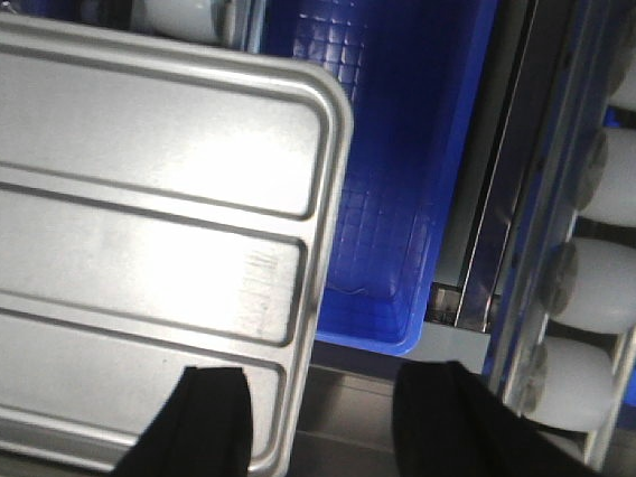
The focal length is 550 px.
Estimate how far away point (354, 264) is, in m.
0.66
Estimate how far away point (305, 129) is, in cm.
15.3
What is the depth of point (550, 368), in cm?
19.5
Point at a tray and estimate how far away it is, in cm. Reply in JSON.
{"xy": [124, 225], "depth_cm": 16.4}
